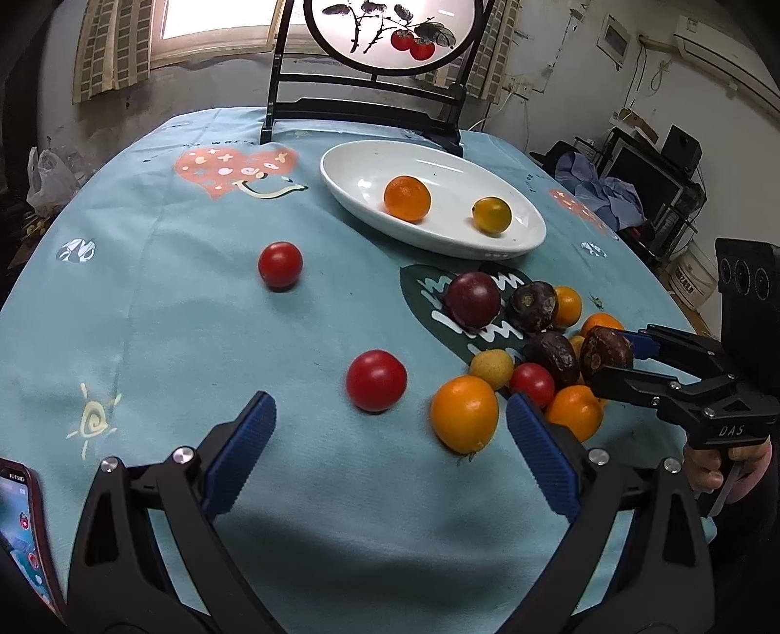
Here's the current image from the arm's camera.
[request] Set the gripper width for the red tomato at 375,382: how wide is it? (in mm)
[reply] 30 mm
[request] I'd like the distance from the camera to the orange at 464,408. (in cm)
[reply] 13.2 cm
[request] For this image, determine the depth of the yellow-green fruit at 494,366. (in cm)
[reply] 16.4 cm
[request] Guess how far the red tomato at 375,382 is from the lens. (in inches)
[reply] 5.4 in
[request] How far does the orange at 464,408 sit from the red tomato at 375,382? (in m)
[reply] 0.044 m
